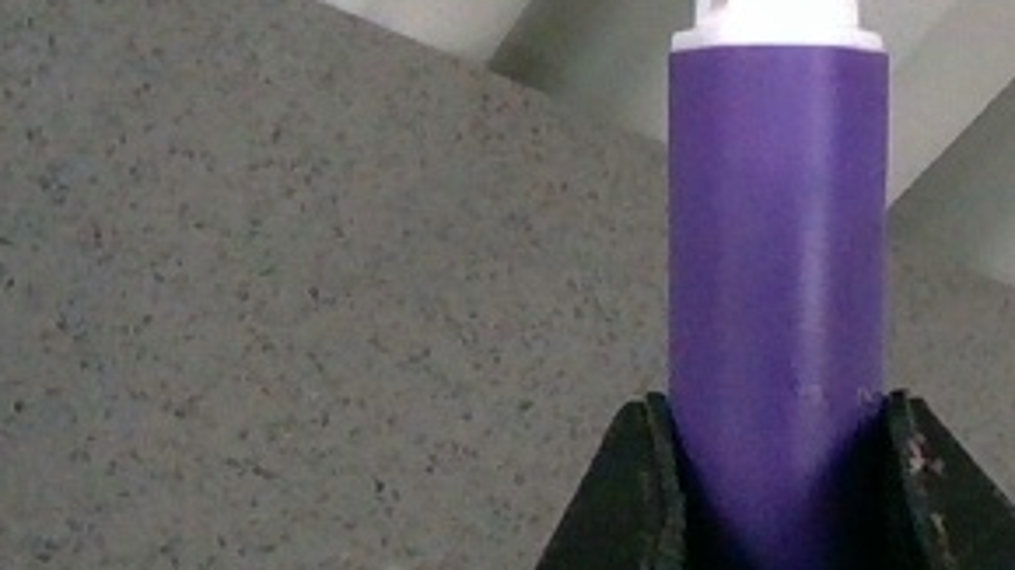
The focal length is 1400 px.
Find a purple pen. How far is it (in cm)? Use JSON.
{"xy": [778, 71], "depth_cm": 9.1}
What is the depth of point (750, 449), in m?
0.09
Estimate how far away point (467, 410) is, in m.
0.33
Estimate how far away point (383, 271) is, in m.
0.35
